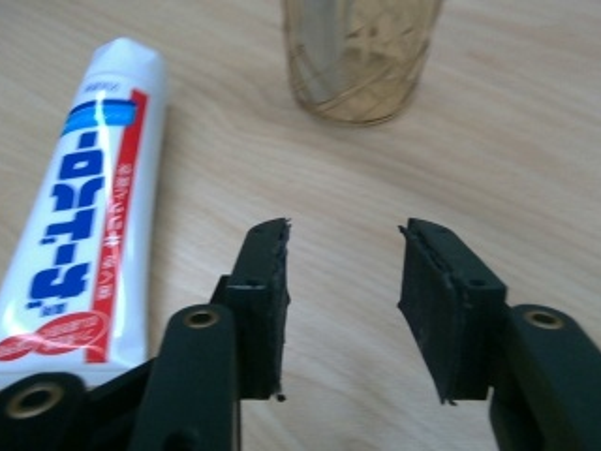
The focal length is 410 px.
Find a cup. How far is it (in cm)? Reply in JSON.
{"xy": [357, 42], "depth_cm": 18.3}
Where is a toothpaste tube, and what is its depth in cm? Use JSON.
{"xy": [66, 318], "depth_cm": 14.1}
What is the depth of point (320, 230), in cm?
18.0
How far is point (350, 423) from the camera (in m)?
0.137
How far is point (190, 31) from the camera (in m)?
0.267
